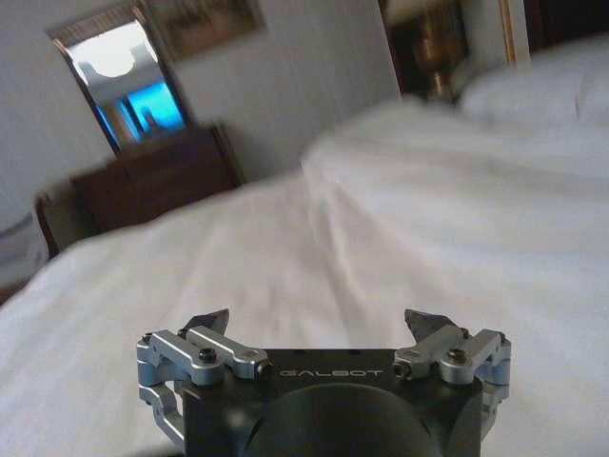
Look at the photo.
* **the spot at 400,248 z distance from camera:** 56.0 cm.
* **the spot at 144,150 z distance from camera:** 263.3 cm.
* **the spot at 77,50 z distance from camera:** 275.3 cm.
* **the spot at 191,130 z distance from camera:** 262.3 cm.
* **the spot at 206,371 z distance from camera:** 13.0 cm.
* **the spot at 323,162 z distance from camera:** 111.5 cm.
